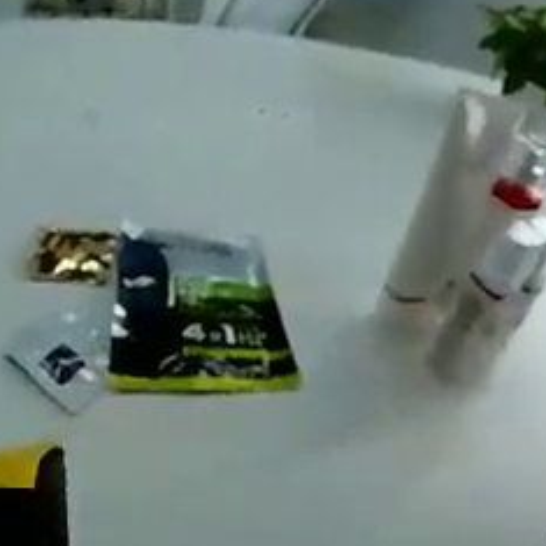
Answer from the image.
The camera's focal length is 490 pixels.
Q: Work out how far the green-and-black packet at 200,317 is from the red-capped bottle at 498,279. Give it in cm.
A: ~19.4 cm.
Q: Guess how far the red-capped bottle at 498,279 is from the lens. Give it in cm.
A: ~29.1 cm.
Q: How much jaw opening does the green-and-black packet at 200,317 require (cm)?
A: ~11.5 cm.
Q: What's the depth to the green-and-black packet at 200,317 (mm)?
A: ~319 mm.
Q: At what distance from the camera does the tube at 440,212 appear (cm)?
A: ~31.2 cm.
